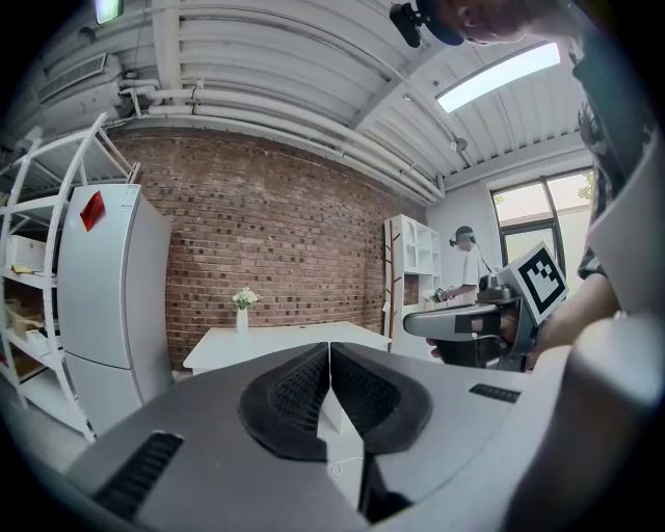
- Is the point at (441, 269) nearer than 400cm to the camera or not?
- yep
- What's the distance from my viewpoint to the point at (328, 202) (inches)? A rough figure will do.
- 63in
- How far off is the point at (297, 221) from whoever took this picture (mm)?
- 1405mm
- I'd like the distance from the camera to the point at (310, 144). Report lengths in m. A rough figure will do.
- 1.38m
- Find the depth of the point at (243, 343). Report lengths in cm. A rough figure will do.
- 81cm
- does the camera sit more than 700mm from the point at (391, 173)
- yep
